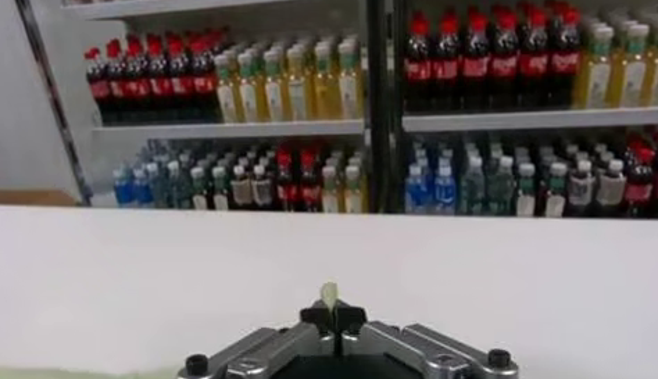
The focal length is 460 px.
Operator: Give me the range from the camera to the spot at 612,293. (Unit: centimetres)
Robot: about 43.6 centimetres
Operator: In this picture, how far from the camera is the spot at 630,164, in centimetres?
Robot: about 120.5 centimetres
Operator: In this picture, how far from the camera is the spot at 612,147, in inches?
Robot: about 51.4 inches
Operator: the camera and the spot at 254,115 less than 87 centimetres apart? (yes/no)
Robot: no
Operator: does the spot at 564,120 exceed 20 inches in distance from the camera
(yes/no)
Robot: yes
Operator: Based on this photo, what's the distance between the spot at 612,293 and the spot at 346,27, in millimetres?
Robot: about 1253 millimetres
